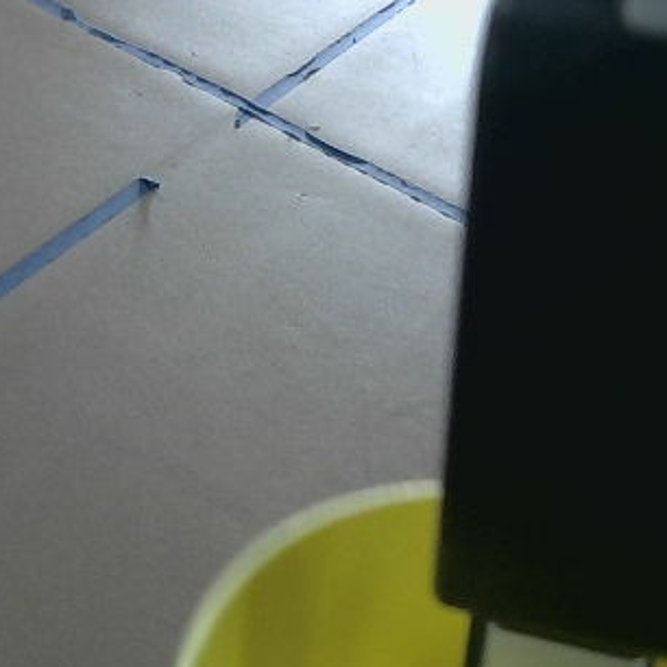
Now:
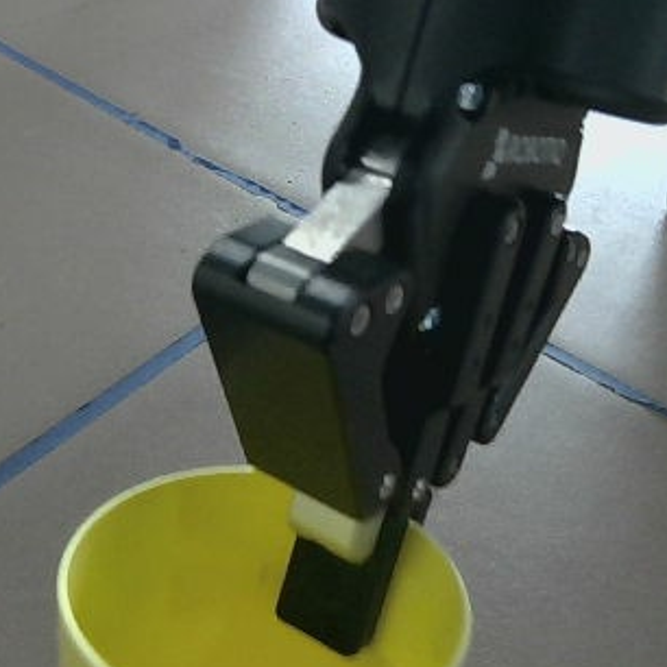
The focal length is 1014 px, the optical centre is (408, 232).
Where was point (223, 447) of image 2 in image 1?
[139, 326]
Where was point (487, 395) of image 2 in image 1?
moved
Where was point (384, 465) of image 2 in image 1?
moved
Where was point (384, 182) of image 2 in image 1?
moved
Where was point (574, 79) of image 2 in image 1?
moved
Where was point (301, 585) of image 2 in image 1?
moved
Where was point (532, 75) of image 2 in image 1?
moved
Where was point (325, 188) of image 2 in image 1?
moved
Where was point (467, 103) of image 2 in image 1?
moved
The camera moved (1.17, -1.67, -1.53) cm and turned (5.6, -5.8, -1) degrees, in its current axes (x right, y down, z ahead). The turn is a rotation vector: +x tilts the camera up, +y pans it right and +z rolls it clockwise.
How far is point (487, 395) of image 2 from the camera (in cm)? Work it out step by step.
In image 1: it moved, so can't triangulate
Depth by eye ≈ 23.1 cm
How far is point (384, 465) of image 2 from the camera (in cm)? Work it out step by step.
In image 1: it moved, so can't triangulate
Depth by eye ≈ 21.2 cm
